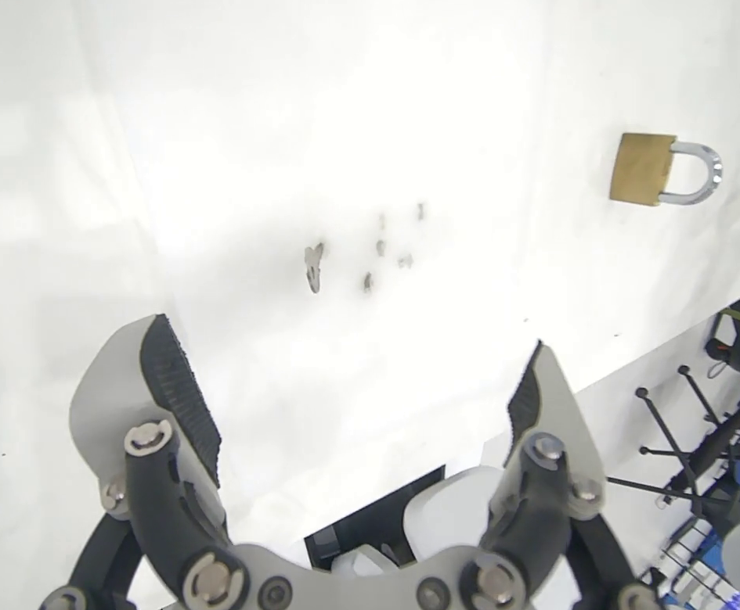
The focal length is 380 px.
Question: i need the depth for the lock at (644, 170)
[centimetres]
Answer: Roughly 24.8 centimetres.

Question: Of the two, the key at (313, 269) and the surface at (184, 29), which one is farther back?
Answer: The key at (313, 269) is deeper.

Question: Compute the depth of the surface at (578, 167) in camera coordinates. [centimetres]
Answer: Roughly 24.8 centimetres from the viewpoint.

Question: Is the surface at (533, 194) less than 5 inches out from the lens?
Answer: nope

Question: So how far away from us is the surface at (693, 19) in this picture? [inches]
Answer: 9.8 inches from the camera.

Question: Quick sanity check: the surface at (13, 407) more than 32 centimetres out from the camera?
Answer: nope

